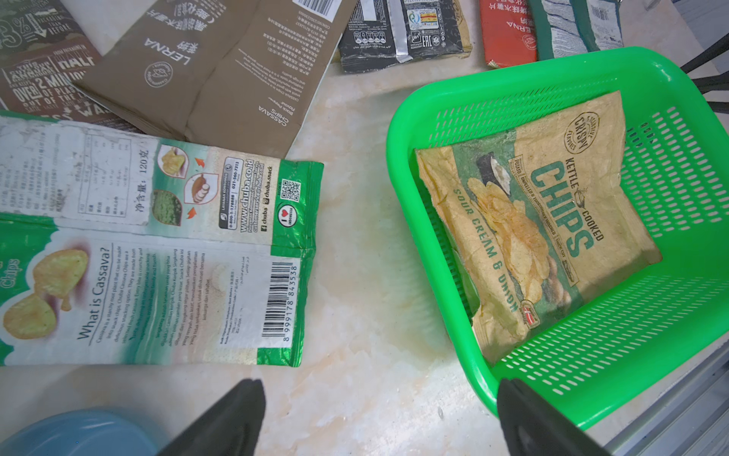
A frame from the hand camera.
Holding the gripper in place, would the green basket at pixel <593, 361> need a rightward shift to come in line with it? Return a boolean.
false
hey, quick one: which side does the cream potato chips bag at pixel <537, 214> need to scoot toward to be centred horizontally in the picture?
left
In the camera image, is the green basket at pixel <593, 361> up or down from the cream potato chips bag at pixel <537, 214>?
down
